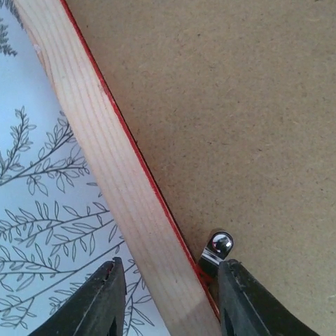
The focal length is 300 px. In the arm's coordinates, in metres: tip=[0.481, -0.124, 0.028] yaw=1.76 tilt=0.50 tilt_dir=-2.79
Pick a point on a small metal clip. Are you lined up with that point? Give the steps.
Small metal clip: pixel (218, 245)
Where the gripper would land: (170, 276)
Offset right in the image ≈ 0.016 m
Offset up in the image ≈ 0.008 m
Image right, in the arm's axes = (cos(yaw), sin(yaw)) = (cos(1.76), sin(1.76)) = (-0.188, 0.982)
Image up, in the arm's axes = (-sin(yaw), cos(yaw)) = (-0.982, -0.188)
Move = offset right * image right + offset up * image up = 0.016 * (-0.188, 0.982) + 0.008 * (-0.982, -0.188) = (-0.011, 0.014) m
Goal = tip + move = (0.481, -0.124) + (-0.011, 0.014) = (0.470, -0.110) m
Length of the move = sqrt((-0.011)^2 + 0.014^2) = 0.018 m
Lined up (within 0.02 m)? 0.018 < 0.02, so yes
